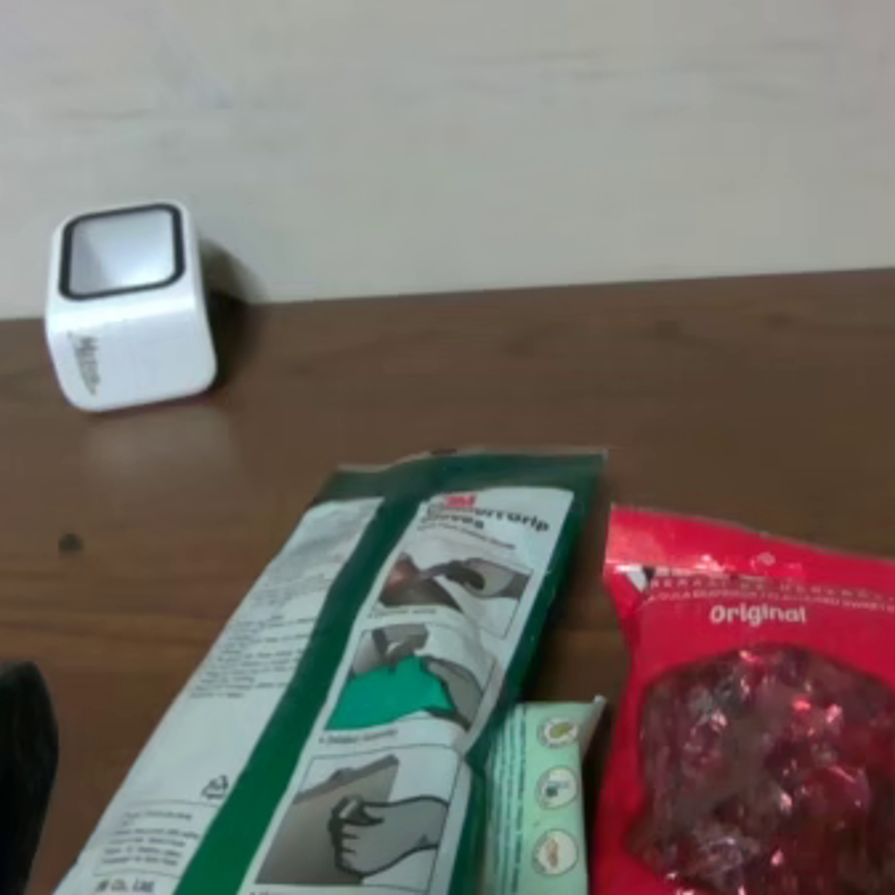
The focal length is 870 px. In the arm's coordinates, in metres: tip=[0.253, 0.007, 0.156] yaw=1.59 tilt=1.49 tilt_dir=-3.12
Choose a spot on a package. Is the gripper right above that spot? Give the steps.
Package: pixel (304, 787)
Where the gripper would land: below the picture
Error right in the picture ≈ -0.060 m
Error up in the picture ≈ 0.094 m
Picture right, in the arm's axes = (cos(yaw), sin(yaw)) = (cos(1.59), sin(1.59)) = (-0.019, 1.000)
Picture up, in the arm's axes = (-sin(yaw), cos(yaw)) = (-1.000, -0.019)
Move = error right * picture right + error up * picture up = -0.060 * (-0.019, 1.000) + 0.094 * (-1.000, -0.019) = (-0.093, -0.062) m
Target = tip + move = (0.253, 0.007) + (-0.093, -0.062) = (0.160, -0.055) m
Length of the move = sqrt((-0.093)^2 + (-0.062)^2) = 0.112 m
Lined up (within 0.02 m)? 0.112 >= 0.02, so no
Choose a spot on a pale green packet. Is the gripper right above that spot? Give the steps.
Pale green packet: pixel (532, 829)
Where the gripper would land: below the picture
Error right in the picture ≈ 0.004 m
Error up in the picture ≈ 0.082 m
Picture right, in the arm's axes = (cos(yaw), sin(yaw)) = (cos(1.59), sin(1.59)) = (-0.019, 1.000)
Picture up, in the arm's axes = (-sin(yaw), cos(yaw)) = (-1.000, -0.019)
Move = error right * picture right + error up * picture up = 0.004 * (-0.019, 1.000) + 0.082 * (-1.000, -0.019) = (-0.082, 0.002) m
Target = tip + move = (0.253, 0.007) + (-0.082, 0.002) = (0.171, 0.009) m
Length of the move = sqrt((-0.082)^2 + 0.002^2) = 0.082 m
Lined up (within 0.02 m)? 0.082 >= 0.02, so no
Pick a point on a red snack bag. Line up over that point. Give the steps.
Red snack bag: pixel (768, 790)
Where the gripper would land: below the picture
Error right in the picture ≈ 0.069 m
Error up in the picture ≈ 0.090 m
Picture right, in the arm's axes = (cos(yaw), sin(yaw)) = (cos(1.59), sin(1.59)) = (-0.019, 1.000)
Picture up, in the arm's axes = (-sin(yaw), cos(yaw)) = (-1.000, -0.019)
Move = error right * picture right + error up * picture up = 0.069 * (-0.019, 1.000) + 0.090 * (-1.000, -0.019) = (-0.091, 0.067) m
Target = tip + move = (0.253, 0.007) + (-0.091, 0.067) = (0.162, 0.074) m
Length of the move = sqrt((-0.091)^2 + 0.067^2) = 0.113 m
Lined up before moving (within 0.02 m)? 0.113 >= 0.02, so no
